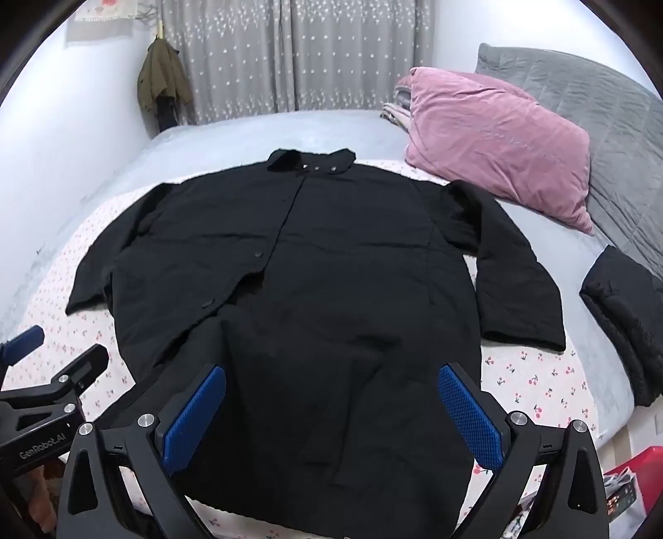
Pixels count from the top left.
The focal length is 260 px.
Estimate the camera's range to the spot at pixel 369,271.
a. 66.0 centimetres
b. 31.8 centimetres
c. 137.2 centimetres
b
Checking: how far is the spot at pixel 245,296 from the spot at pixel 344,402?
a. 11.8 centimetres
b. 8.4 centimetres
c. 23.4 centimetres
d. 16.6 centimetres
d
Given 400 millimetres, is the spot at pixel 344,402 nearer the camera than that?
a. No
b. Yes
b
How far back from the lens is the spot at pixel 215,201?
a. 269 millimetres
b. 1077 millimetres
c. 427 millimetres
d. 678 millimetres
c
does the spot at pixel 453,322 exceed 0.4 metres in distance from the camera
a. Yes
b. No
b
